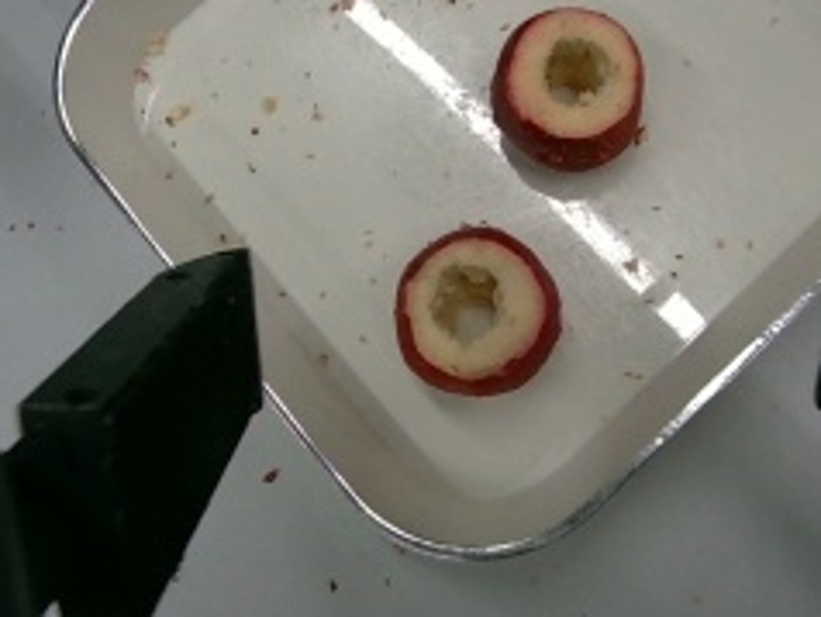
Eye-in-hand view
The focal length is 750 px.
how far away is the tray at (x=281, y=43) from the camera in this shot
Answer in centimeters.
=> about 17.4 cm
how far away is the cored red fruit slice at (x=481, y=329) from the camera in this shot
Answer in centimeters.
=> about 14.2 cm
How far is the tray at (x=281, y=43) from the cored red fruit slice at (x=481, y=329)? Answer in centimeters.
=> about 8.4 cm
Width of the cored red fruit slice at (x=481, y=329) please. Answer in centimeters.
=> about 2.9 cm
